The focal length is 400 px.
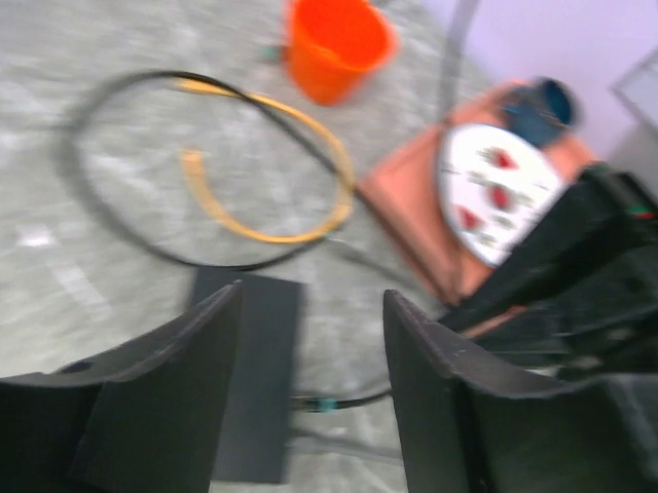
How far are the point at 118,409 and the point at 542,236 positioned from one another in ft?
0.573

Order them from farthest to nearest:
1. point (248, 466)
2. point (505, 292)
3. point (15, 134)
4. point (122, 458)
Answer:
point (15, 134) → point (248, 466) → point (505, 292) → point (122, 458)

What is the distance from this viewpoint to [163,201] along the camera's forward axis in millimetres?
367

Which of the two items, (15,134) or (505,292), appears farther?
(15,134)

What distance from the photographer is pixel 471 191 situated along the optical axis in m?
0.471

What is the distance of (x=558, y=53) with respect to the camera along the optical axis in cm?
55.8

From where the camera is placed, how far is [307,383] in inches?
13.92

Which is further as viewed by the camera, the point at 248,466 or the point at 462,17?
the point at 462,17

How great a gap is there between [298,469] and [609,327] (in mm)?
257

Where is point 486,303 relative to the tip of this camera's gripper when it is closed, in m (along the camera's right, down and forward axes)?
(0.084, 0.009, 0.047)

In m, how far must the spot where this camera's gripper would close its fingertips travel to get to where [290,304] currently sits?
0.203

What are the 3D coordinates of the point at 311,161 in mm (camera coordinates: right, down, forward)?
(-18, -95, 440)

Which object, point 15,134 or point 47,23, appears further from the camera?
point 47,23

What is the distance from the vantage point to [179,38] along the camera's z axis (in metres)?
0.438

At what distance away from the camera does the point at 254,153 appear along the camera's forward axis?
1.373 ft

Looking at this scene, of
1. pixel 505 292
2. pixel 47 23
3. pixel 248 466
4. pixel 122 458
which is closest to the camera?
pixel 122 458

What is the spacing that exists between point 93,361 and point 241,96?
1.329 ft

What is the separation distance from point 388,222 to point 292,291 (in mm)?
136

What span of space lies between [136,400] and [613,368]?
213 mm

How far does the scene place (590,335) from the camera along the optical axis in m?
0.185

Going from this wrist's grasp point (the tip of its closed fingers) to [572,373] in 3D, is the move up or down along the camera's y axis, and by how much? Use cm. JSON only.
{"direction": "down", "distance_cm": 4.9}

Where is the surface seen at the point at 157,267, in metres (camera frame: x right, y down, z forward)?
(-0.146, 0.016, 0.345)

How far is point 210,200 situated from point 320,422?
0.225m

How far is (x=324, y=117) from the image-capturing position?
469 mm

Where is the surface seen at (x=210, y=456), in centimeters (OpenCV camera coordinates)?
(-3.3, 5.8, 11.1)

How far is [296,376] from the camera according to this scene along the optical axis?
35.3 centimetres

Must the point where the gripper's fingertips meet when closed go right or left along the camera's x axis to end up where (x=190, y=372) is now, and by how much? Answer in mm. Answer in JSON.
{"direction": "left", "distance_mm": 26}
